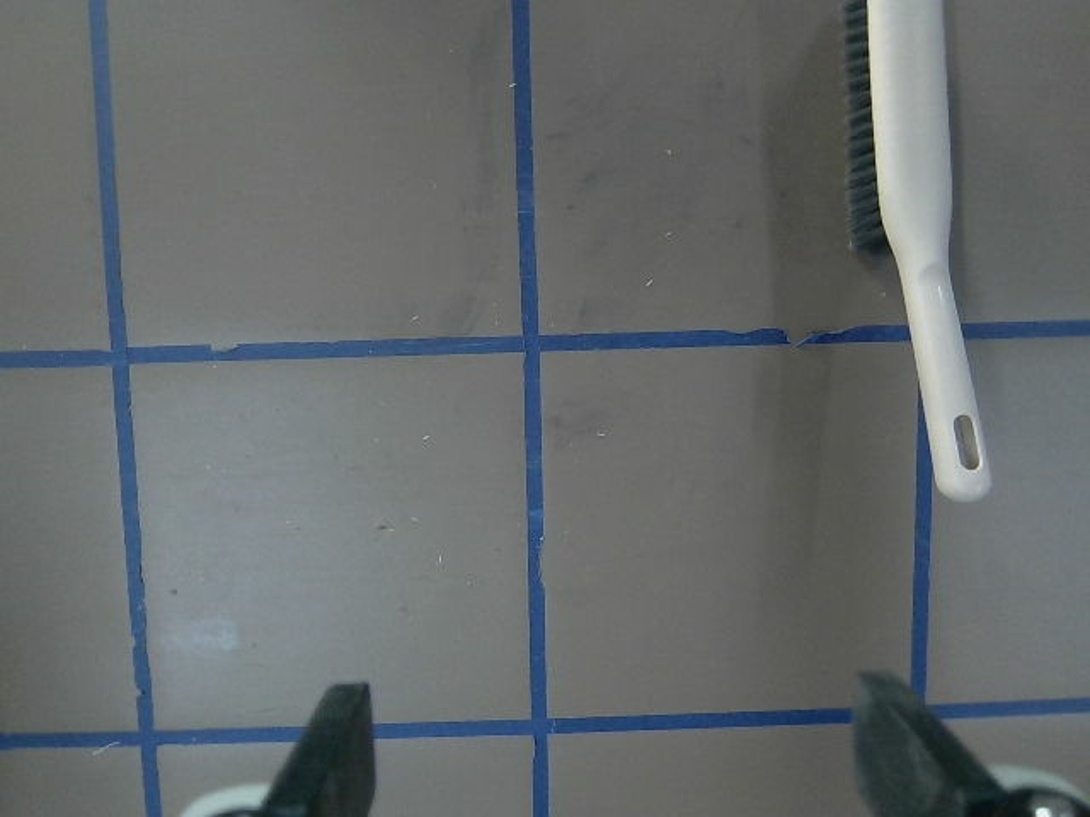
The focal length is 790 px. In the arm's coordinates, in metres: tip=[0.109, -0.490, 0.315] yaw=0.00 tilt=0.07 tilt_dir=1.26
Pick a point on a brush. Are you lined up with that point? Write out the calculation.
Brush: at (894, 38)
Going straight down, the gripper lands at: (562, 489)
Gap right in the image ~ 0.170 m
Gap up in the image ~ 0.232 m
Image right, in the arm's axes = (cos(yaw), sin(yaw)) = (cos(0.00), sin(0.00)) = (1.000, 0.000)
Image up, in the arm's axes = (-sin(yaw), cos(yaw)) = (0.000, 1.000)
Move = gap right * image right + gap up * image up = 0.170 * (1.000, 0.000) + 0.232 * (0.000, 1.000) = (0.170, 0.232) m
New position = tip + move = (0.109, -0.490) + (0.170, 0.232) = (0.279, -0.258) m
Distance to move = sqrt(0.170**2 + 0.232**2) = 0.288 m
Lined up (within 0.02 m)? 0.288 >= 0.02, so no
